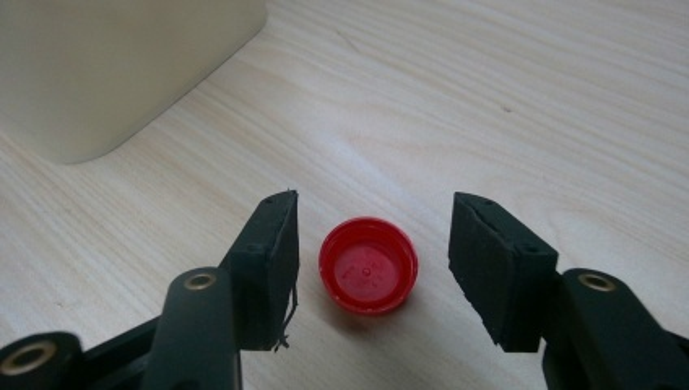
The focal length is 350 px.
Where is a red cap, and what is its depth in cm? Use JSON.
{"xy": [366, 259], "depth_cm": 12.7}
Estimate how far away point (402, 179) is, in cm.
14.7
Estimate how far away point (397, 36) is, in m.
0.191
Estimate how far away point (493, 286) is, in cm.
7.6
